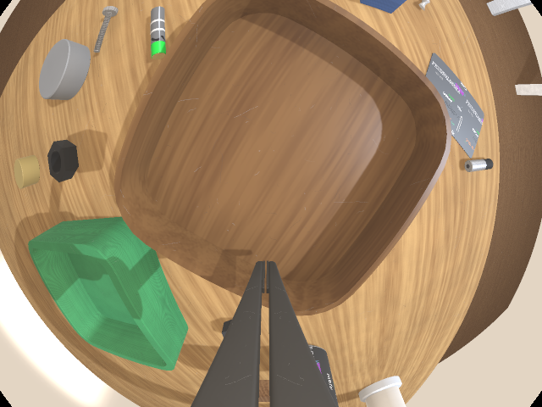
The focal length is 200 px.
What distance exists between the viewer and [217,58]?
0.102 meters

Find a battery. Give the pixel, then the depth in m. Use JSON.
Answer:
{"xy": [157, 33], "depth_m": 0.087}

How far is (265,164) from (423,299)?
22.7 centimetres

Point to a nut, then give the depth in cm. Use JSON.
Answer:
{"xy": [67, 160], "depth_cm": 10.8}

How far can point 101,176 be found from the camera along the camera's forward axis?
0.415 ft

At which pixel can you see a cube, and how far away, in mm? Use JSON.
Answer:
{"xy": [263, 390], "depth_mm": 198}

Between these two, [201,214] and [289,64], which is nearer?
[289,64]

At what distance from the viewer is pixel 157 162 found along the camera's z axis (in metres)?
0.122

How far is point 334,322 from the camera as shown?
17.3cm

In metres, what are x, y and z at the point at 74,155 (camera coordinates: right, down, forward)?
(-0.170, -0.041, 0.115)

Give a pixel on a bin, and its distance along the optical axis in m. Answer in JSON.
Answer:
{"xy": [99, 295], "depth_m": 0.165}

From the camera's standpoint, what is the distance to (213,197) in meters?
0.130

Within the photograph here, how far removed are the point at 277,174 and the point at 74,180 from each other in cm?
18.6

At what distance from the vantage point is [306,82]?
108mm

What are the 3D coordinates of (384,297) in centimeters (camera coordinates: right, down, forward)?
(11.0, 9.1, 16.4)

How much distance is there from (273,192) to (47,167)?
9.47 inches

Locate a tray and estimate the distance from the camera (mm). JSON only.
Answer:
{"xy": [281, 148], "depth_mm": 121}

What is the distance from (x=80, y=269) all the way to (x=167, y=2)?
0.900 feet

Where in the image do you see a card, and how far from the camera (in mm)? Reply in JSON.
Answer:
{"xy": [456, 104], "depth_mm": 107}

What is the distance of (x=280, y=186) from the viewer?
128mm

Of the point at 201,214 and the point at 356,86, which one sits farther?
the point at 201,214

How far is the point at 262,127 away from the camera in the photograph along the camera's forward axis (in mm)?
117
